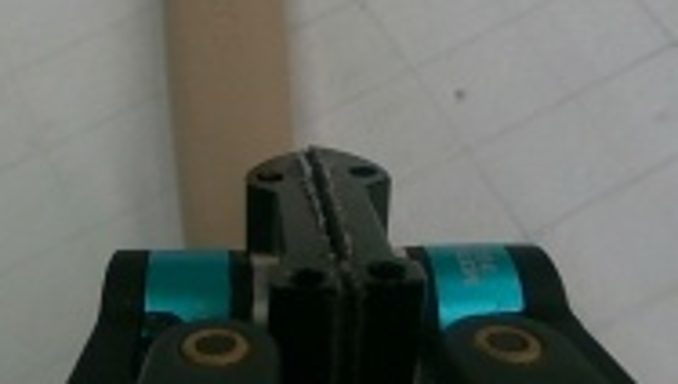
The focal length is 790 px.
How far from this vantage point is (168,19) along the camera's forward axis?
155 millimetres

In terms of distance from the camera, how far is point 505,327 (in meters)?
0.076

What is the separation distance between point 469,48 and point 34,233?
0.301ft

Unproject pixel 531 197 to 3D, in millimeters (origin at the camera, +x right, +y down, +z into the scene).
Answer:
(34, 1, 150)

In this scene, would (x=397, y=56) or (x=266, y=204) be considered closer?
(x=266, y=204)

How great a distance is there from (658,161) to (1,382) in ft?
0.410

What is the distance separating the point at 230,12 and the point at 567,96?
0.067m

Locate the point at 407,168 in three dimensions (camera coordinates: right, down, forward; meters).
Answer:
(0.012, -0.004, 0.151)

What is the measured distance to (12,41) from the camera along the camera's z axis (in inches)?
6.15

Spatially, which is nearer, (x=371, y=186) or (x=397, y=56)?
(x=371, y=186)

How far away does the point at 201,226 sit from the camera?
13.1 centimetres

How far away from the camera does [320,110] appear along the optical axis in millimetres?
154

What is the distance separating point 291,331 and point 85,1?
0.365ft

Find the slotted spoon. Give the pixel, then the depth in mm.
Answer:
(222, 67), 148 mm

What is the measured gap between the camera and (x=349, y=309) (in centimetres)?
7.8

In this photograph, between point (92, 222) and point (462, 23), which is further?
point (462, 23)

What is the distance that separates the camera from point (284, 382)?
0.077m

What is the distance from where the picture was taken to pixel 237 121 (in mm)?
141
